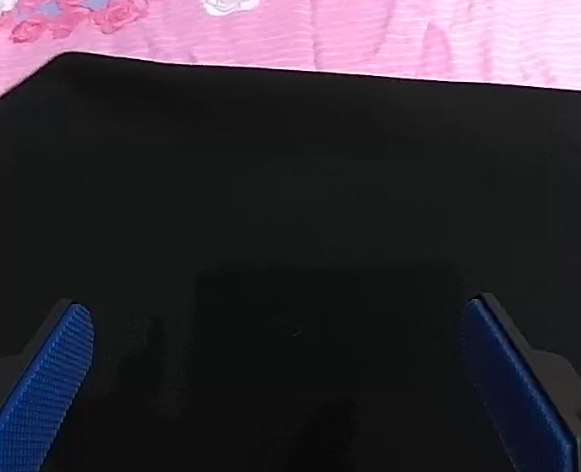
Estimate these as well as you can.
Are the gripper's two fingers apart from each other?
Yes, there is a wide gap between the two fingers.
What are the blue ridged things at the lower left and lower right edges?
The gripper's fingers
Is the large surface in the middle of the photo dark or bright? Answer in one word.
Dark
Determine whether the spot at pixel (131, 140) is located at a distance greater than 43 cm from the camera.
No.
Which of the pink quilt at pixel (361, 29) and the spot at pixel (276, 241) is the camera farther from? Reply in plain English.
Comparing the spot at pixel (276, 241) and the pink quilt at pixel (361, 29), the more distant object is the pink quilt.
